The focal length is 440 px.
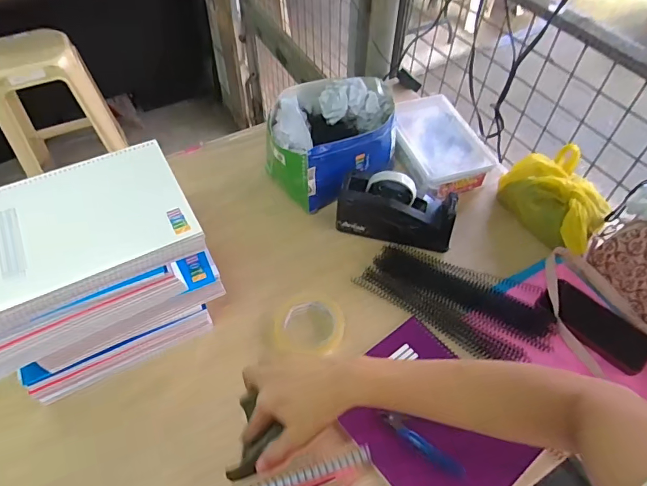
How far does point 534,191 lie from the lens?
0.77 m

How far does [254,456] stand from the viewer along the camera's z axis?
0.42 meters

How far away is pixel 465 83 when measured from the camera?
0.99m

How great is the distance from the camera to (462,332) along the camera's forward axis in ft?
2.28

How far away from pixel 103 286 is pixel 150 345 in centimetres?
14.5

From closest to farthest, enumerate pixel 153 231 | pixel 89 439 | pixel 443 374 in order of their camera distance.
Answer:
pixel 443 374 → pixel 153 231 → pixel 89 439

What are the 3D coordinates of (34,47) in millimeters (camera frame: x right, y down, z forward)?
(-1183, -799, 1824)

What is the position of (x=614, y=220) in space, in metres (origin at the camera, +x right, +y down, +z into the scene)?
(0.498, -0.038, 0.757)

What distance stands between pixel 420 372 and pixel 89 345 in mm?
444

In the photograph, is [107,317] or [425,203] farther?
[425,203]

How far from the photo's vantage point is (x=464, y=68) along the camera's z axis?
97.6 cm

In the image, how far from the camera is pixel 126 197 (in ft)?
1.94

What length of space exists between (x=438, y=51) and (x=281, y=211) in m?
0.55

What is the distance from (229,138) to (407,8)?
511 mm

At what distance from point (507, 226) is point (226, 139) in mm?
614

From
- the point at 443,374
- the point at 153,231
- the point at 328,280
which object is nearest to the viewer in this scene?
the point at 443,374

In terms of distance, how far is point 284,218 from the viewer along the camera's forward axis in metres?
0.83

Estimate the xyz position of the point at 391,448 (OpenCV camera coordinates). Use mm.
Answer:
(90, 273, 574)

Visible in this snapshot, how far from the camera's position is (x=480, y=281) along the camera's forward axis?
0.74 metres

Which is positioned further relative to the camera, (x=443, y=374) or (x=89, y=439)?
(x=89, y=439)

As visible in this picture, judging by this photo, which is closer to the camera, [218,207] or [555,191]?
[555,191]

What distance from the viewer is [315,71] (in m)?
1.51

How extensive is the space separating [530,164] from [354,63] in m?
0.58
